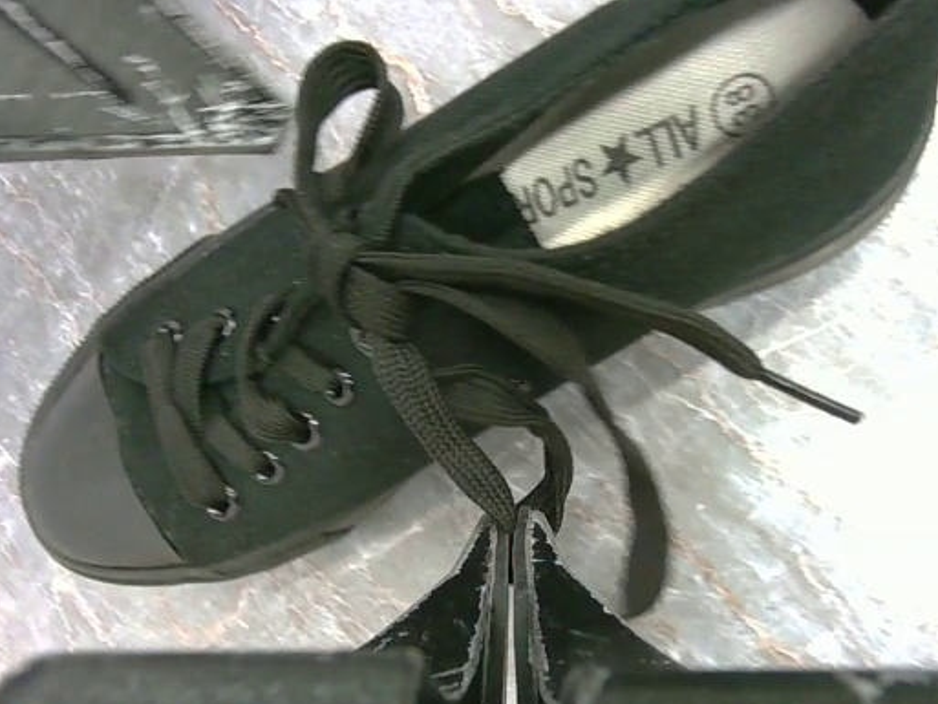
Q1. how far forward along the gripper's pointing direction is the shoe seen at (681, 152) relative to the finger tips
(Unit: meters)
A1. Roughly 0.068 m.

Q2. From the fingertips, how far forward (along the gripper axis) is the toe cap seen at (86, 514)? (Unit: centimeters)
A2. Roughly 2.3 cm.

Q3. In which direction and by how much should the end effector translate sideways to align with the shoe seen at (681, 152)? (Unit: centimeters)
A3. Right: 3.7 cm.

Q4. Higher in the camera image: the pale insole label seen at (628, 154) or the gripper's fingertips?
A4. The pale insole label seen at (628, 154).

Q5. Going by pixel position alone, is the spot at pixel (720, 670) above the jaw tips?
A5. No.

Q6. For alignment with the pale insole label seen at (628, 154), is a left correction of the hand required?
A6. No.

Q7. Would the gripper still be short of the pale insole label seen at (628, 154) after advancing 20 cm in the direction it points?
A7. No.

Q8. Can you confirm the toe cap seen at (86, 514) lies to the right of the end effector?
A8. No.

